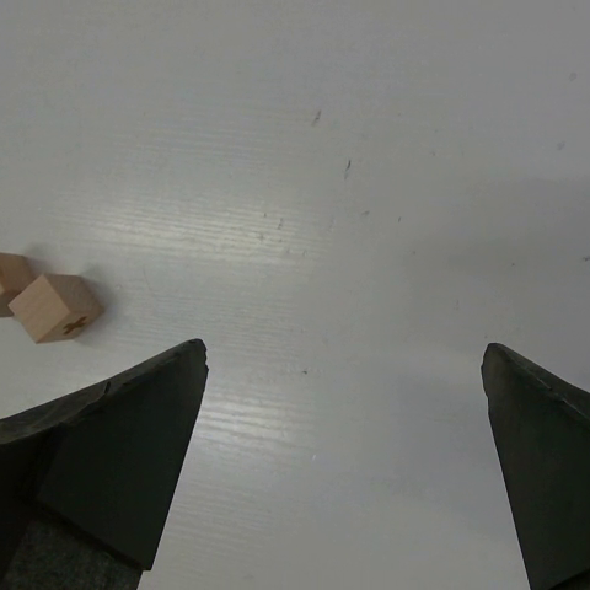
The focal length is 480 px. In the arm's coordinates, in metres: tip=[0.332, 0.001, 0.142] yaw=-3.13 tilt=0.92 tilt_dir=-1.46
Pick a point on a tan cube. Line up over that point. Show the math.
Tan cube: pixel (57, 307)
Spot straight below the gripper: (382, 332)
Offset right in the image ≈ -0.183 m
Offset up in the image ≈ 0.013 m
Image right, in the arm's axes = (cos(yaw), sin(yaw)) = (cos(-3.13), sin(-3.13)) = (-1.000, -0.012)
Image up, in the arm's axes = (-sin(yaw), cos(yaw)) = (0.012, -1.000)
Move = offset right · image right + offset up · image up = -0.183 · (-1.000, -0.012) + 0.013 · (0.012, -1.000) = (0.183, -0.011) m
New position = tip + move = (0.332, 0.001) + (0.183, -0.011) = (0.515, -0.010) m
Length of the move = √(0.183² + (-0.011)²) = 0.183 m
Already lined up (within 0.02 m)? 0.183 ≥ 0.02, so no
